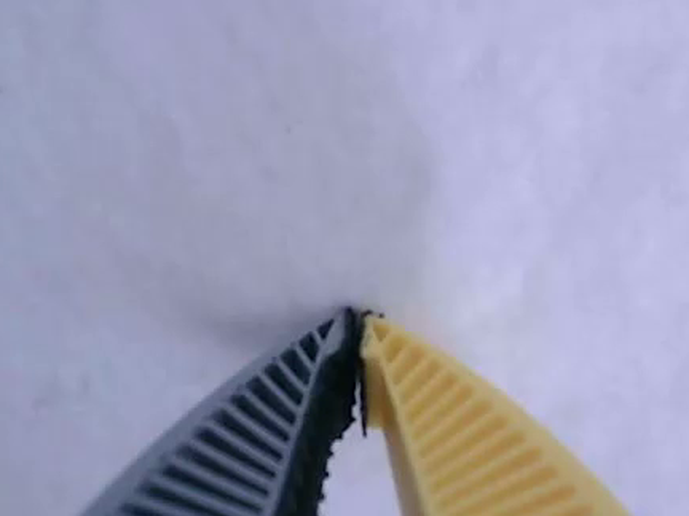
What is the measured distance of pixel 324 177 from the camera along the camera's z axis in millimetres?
117

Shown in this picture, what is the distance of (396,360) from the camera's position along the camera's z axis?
0.358 ft

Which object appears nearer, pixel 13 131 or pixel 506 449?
pixel 506 449

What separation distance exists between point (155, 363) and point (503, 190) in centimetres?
6.6

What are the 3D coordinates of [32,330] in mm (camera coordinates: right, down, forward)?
(-52, 12, 127)

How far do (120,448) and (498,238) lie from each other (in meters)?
0.075

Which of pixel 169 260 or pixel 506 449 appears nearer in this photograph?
pixel 506 449

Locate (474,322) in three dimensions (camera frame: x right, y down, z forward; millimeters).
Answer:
(22, 11, 122)

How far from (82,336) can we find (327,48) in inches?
2.50

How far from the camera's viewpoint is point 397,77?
0.367ft

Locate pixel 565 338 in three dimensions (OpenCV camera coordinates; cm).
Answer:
(3.8, 1.4, 12.2)

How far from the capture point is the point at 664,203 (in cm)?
11.5

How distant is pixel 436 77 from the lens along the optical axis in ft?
0.366

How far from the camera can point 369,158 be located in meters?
0.116

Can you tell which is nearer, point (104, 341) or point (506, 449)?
point (506, 449)

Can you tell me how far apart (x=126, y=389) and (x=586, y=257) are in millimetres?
81

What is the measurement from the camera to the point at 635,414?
0.125 meters

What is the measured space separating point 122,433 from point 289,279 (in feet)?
0.134

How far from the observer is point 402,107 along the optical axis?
113 mm

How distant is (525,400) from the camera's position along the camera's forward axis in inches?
4.93

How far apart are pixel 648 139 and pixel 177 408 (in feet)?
0.300
